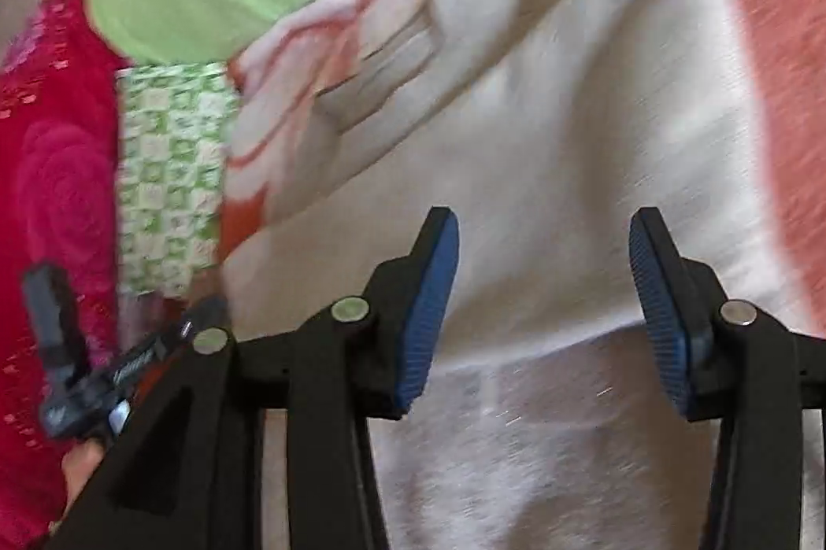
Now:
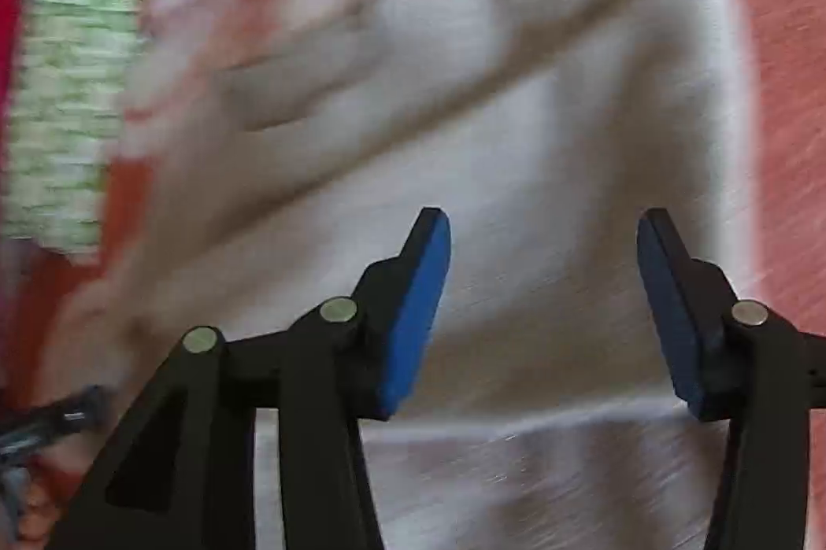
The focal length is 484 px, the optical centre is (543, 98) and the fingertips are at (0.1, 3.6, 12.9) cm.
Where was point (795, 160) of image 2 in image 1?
[820, 36]
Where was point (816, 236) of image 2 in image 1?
out of view
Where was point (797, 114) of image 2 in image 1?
out of view
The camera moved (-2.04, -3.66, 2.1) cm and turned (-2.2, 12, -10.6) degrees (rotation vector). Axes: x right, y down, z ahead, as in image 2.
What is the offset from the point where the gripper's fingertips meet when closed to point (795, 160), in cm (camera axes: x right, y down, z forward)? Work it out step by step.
In image 1: (820, 36)
Lens distortion: too large to triangulate
Depth by eye ≈ 16.2 cm
Right of the camera ≈ 9.4 cm
Down from the camera ≈ 2.3 cm
Offset = (right, down, depth) − fingertips = (9.4, 2.3, 16.2) − (0.1, 3.6, 12.9) = (9.3, -1.3, 3.3) cm
If I closed now, would that point be between the fingertips? no
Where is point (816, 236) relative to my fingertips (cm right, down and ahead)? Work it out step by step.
In image 1: out of view, so can't triangulate
Depth by eye ≈ 14.9 cm
Right of the camera ≈ 9.8 cm
Down from the camera ≈ 5.0 cm
Offset = (right, down, depth) − fingertips = (9.8, 5.0, 14.9) − (0.1, 3.6, 12.9) = (9.7, 1.4, 2.0) cm
If I closed now, would that point be between the fingertips? no
